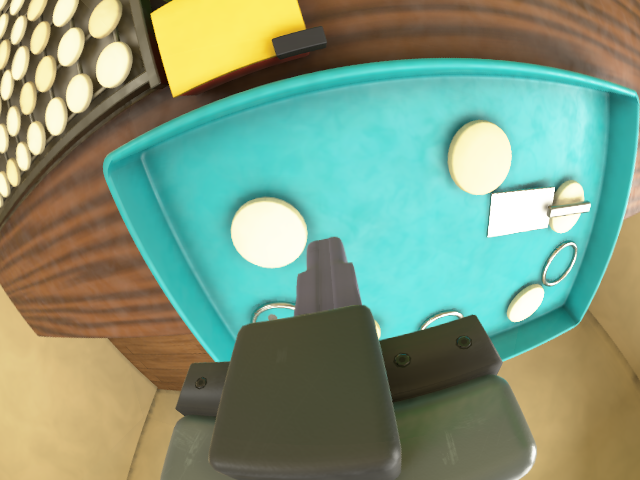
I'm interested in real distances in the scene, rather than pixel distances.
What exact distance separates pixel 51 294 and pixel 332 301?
89.5 centimetres

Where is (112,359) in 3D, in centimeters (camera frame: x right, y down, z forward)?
(-200.1, 115.3, 177.3)

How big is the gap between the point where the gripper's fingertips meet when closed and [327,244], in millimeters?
16

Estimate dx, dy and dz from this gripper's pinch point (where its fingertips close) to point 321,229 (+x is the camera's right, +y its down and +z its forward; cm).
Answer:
(-0.3, -2.6, 20.7)

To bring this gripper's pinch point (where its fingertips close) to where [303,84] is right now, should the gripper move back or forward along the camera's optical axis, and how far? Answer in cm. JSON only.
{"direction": "forward", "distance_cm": 4.7}

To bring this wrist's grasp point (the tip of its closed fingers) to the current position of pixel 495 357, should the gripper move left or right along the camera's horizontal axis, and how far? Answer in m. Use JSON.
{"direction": "right", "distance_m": 0.040}

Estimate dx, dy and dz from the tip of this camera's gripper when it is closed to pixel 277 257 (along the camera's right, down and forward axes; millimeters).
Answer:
(-64, 13, 198)

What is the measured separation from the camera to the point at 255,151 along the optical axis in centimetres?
30.8

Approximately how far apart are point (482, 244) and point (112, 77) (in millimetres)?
606

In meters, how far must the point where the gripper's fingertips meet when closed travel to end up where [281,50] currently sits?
0.197

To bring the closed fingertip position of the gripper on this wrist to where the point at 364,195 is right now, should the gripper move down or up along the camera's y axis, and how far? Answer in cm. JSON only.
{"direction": "up", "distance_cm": 7.0}

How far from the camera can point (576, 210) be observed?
300 mm

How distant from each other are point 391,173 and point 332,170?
0.254ft

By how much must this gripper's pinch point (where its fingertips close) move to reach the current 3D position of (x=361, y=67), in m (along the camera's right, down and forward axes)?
(0.032, -0.165, 0.038)

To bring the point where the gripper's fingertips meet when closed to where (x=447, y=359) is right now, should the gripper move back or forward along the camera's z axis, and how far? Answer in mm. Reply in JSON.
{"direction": "back", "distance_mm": 101}

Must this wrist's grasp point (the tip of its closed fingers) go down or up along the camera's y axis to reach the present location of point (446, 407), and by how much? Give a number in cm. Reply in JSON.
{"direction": "down", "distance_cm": 2.7}

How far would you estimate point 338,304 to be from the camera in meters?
0.100

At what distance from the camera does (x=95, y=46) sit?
207mm

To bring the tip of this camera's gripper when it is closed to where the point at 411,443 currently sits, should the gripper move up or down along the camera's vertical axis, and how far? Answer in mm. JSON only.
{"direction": "down", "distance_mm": 32}

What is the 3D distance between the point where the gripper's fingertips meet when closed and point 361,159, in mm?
199
